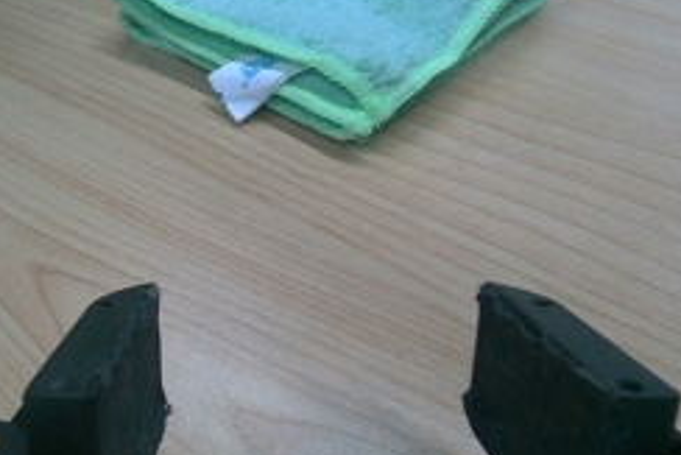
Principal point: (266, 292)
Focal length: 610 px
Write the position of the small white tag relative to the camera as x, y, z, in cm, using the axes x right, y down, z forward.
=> (-0.7, -6.7, 19.3)
